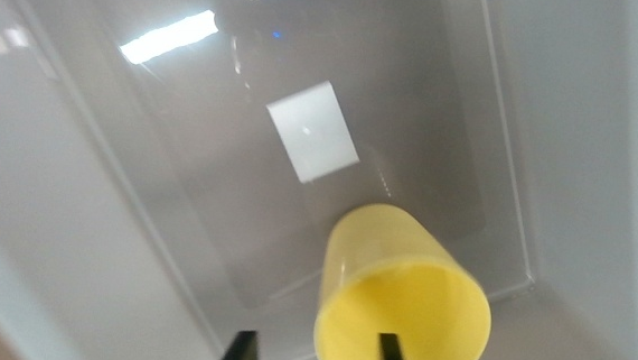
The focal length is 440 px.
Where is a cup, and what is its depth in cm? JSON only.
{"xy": [392, 280], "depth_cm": 25.3}
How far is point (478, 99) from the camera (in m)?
0.23
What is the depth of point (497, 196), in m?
0.26
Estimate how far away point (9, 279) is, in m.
0.15
